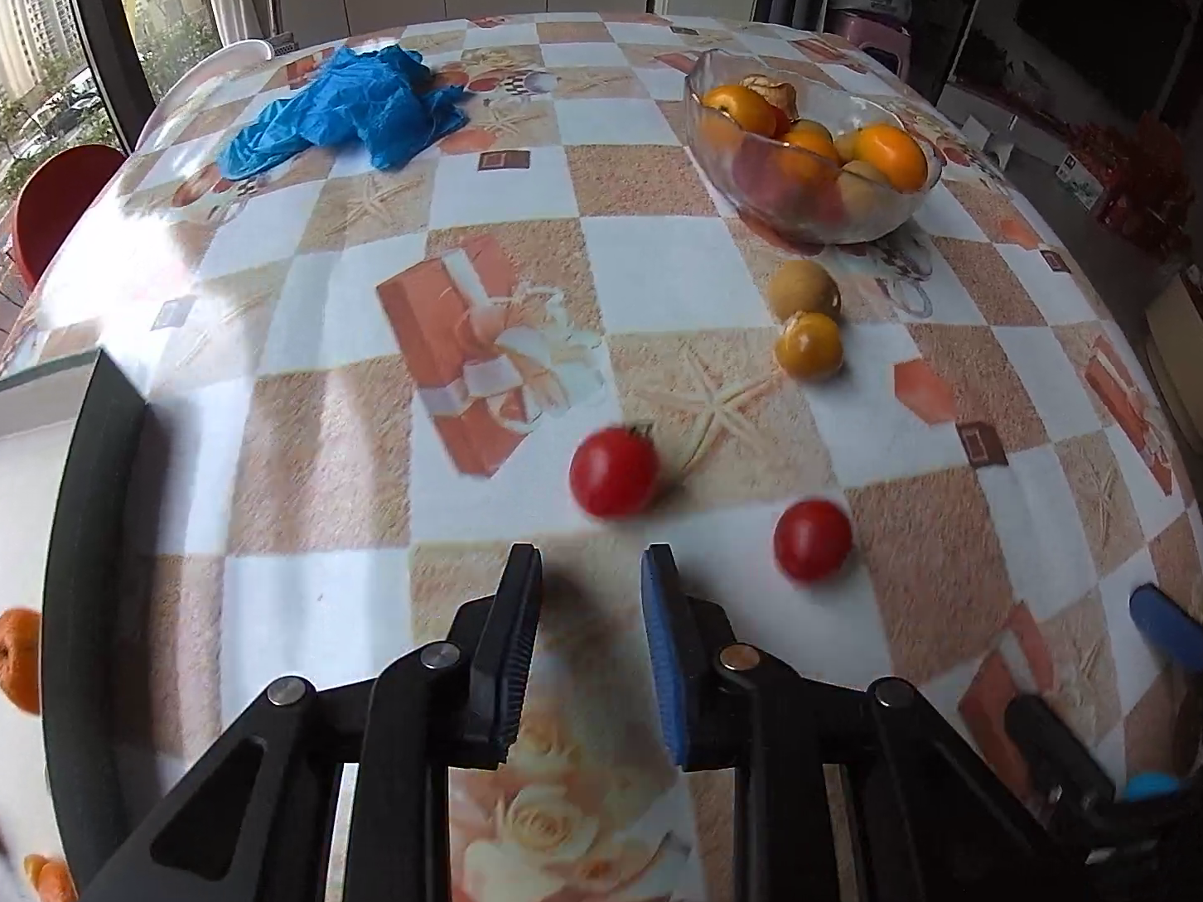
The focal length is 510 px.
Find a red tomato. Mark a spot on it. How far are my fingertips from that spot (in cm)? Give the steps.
Where the fingertips would meet: pixel (590, 561), depth ≈ 13.1 cm
Red tomato: pixel (615, 462), depth ≈ 12.2 cm
Forward = object depth − fingertip depth = 12.2 − 13.1 = -0.9 cm
Right of the fingertips ≈ 0.6 cm
Down from the fingertips ≈ -2.7 cm
Distance = √(forward² + right² + down²) = √((-0.9)² + 0.6² + (-2.7)²) = 2.9 cm
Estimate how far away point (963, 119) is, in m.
1.522
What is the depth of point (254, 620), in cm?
11.5
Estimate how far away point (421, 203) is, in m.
0.205
